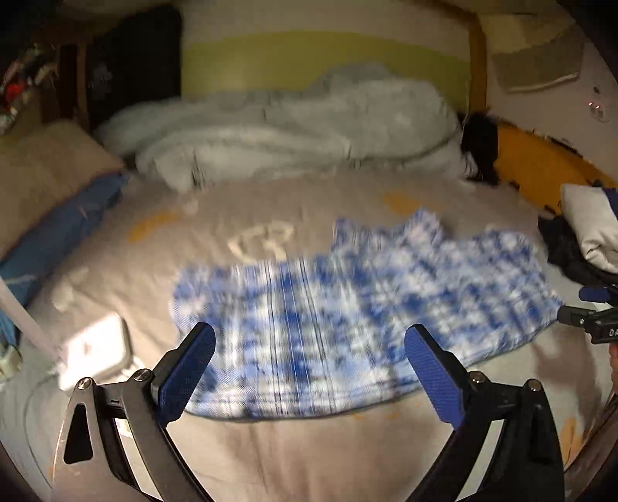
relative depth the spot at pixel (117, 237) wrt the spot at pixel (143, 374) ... 36.0 cm
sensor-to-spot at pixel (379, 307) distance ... 24.2 cm
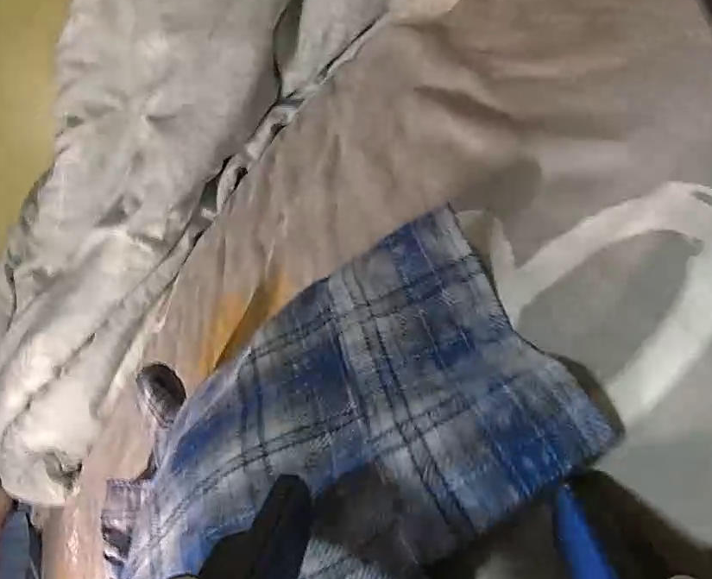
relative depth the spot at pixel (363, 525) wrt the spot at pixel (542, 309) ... -2.2 cm
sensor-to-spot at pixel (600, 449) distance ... 10.4 cm
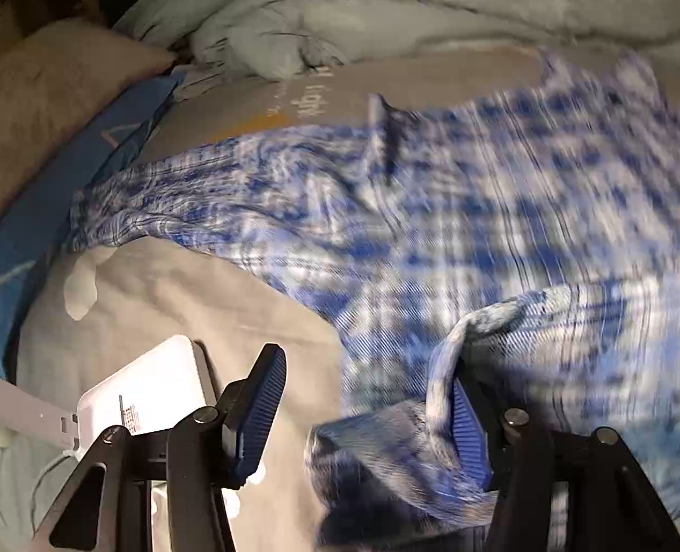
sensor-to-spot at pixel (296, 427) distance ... 14.8 cm
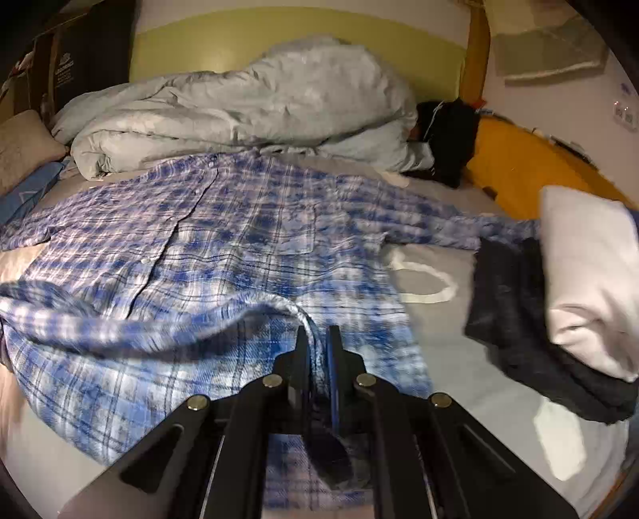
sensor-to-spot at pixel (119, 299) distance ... 19.9 cm
